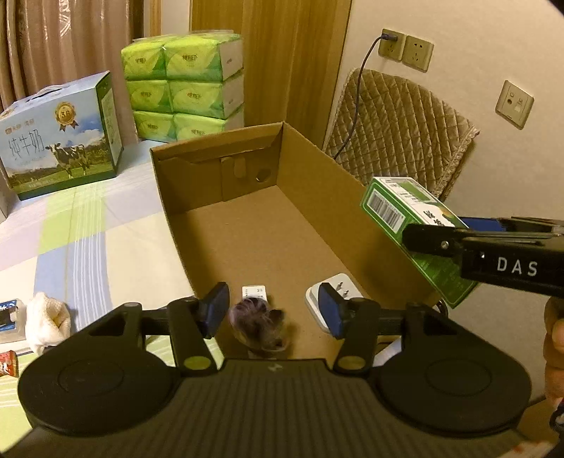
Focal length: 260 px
Is the surface at (203, 41) out past 58 cm from the camera?
No

The surface at (467, 335) is how far from the camera?
Roughly 6.0 cm

What is the Euclidean distance between the surface at (203, 41) and the surface at (249, 61)?
Roughly 23.8 cm

The surface at (283, 231) nearer to the lens than the surface at (249, 61)?
Yes

Ranking the surface at (477, 246) and the surface at (360, 155) by distance from the camera, which comes out farther?
The surface at (360, 155)

how far between the surface at (360, 155) and the surface at (477, 246)
Roughly 69.6 cm

